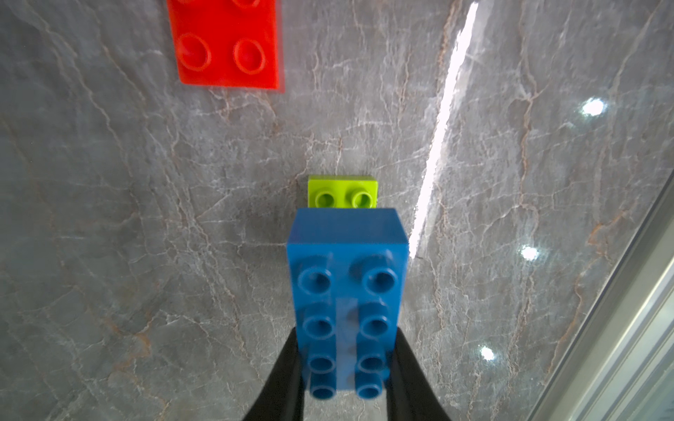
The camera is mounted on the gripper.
Input: In terms of distance to the camera, which is greater: the spot at pixel x=474, y=380 or the spot at pixel x=198, y=377?
Output: the spot at pixel x=474, y=380
Input: Could you work out the distance between the spot at pixel x=198, y=377 and the spot at pixel x=470, y=85?
Output: 200 mm
Input: The spot at pixel x=251, y=47 or the spot at pixel x=576, y=65: which one is farther away from the camera?
Output: the spot at pixel x=576, y=65
